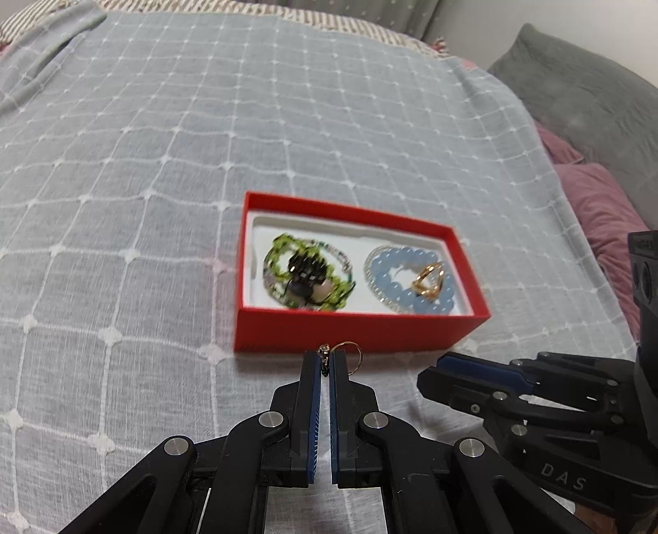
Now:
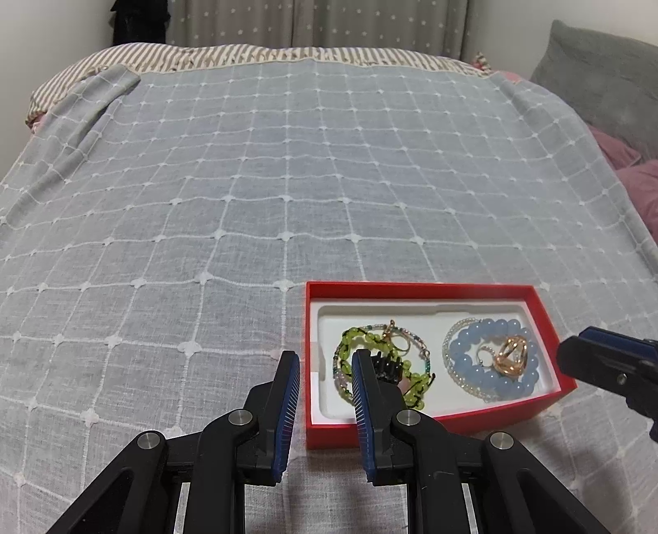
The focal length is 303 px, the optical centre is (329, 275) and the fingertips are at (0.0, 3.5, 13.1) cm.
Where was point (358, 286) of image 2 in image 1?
[293, 201]
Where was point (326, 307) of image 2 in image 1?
[261, 217]
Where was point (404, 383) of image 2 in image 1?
[328, 284]
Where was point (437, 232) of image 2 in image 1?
[368, 180]
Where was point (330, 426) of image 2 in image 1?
[258, 309]
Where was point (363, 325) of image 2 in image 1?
[293, 235]
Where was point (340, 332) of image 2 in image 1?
[272, 238]
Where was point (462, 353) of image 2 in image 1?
[382, 271]
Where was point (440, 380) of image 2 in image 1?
[360, 291]
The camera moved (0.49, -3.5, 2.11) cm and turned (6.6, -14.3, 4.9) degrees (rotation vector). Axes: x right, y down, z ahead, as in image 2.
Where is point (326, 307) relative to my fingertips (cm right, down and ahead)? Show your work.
Same point in image 1: (261, 217)
Lens distortion: small
With the camera's turn undone = (261, 217) rotated by (-6.6, 14.3, -4.9) degrees = (335, 256)
Shift in y = 256 - 307 = -51 px
Pixels from centre = 256 - 275 = -19 px
Depth = (focal length * move down - pixels from centre * move ahead) / shift = (303 * (-3.5) - (-19) * 2.11) / (-51) = (-1060.5 - (-40.09)) / (-51) = -1020.41 / (-51) = 20.0 cm
Right of the camera = (x - centre x) * depth / focal length = (326 - 329) * 20.0 / 303 = -0.2 cm
Down from the camera = (y - centre y) * depth / focal length = (307 - 275) * 20.0 / 303 = 2.1 cm
Offset = (right, down, depth) - fingertips = (-0.2, 2.1, 20.0) - (0.0, 3.5, 13.1) = (-0.2, -1.4, 6.9) cm
Between the fingers? no
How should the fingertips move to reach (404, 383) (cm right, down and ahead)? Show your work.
Same point in image 1: (328, 284)
Lens distortion: too large to triangulate
Depth by eye ~ 16.1 cm
Right of the camera ~ 4.3 cm
Down from the camera ~ 6.2 cm
Offset = (right, down, depth) - fingertips = (4.3, 6.2, 16.1) - (0.0, 3.5, 13.1) = (4.3, 2.7, 3.0) cm
Between the fingers? no
